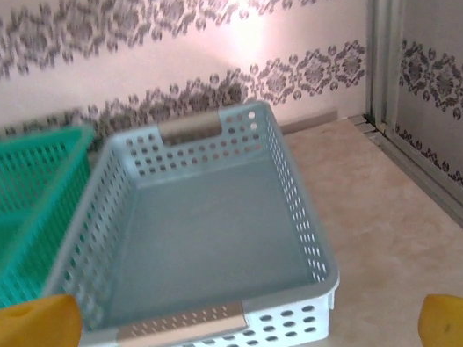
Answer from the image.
Query: Along the line the hand is pointing, how far ahead of the fingertips does the light blue basket near 194,230 lie? Round it.
Result: 26 cm
Query: Would you need to slide right to line up with the light blue basket near 194,230? Return a boolean.
Result: false
